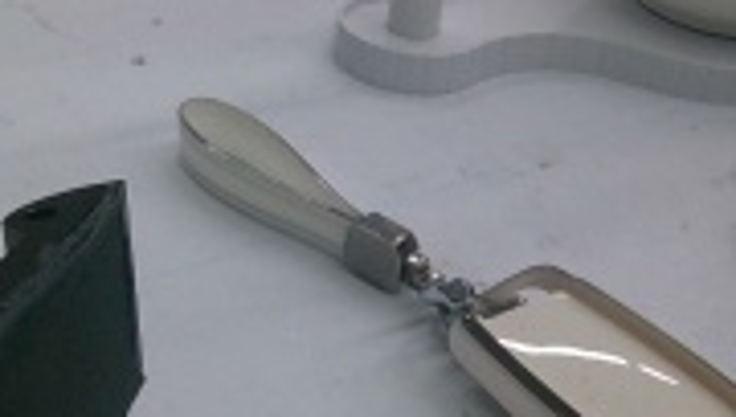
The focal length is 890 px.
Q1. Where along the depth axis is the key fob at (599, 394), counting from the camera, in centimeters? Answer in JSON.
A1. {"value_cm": 19.1}

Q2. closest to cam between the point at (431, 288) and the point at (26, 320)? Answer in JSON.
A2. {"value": "point at (26, 320)"}

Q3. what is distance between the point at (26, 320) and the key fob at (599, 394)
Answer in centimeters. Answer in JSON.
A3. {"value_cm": 14.4}

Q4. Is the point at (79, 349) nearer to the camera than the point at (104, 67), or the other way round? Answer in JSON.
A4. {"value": "point at (79, 349)"}

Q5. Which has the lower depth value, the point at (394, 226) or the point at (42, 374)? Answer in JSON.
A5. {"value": "point at (42, 374)"}

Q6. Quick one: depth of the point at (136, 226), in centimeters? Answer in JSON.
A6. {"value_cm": 24.6}

